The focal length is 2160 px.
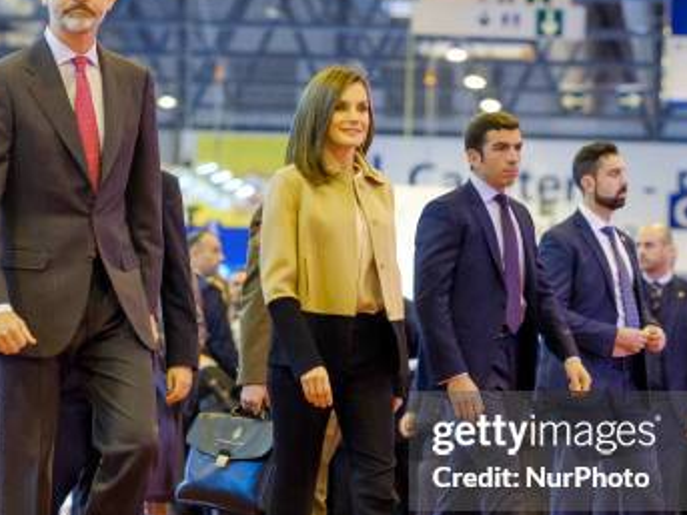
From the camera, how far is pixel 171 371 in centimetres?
501

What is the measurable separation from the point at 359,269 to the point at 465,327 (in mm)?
1428

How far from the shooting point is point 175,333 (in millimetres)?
5162

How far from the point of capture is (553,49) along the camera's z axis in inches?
1245

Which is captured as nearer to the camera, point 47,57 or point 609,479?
point 47,57

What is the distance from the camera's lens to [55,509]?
6.68 meters

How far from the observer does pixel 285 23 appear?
92.9 ft

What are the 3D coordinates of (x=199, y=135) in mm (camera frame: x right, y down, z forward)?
(-2049, -1736, 30724)

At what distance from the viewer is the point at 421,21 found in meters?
22.2

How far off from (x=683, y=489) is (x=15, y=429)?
23.2ft

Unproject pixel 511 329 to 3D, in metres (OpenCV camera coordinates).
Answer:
(0.51, 0.22, 6.59)

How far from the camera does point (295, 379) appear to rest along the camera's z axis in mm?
5071

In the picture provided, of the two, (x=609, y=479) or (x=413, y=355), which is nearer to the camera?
(x=609, y=479)

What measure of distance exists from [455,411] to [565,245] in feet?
5.17

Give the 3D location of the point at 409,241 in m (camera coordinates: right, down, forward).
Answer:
(0.54, -0.13, 17.82)

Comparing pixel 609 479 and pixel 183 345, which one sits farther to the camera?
pixel 609 479

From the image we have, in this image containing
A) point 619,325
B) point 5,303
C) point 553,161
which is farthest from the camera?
point 553,161

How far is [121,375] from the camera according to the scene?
4.74 meters

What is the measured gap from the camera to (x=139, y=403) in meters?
4.74

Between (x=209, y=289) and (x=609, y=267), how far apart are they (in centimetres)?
340

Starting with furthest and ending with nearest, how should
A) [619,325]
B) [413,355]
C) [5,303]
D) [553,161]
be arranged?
[553,161] → [413,355] → [619,325] → [5,303]

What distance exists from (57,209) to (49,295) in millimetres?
195

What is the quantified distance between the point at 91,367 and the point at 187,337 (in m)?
0.40
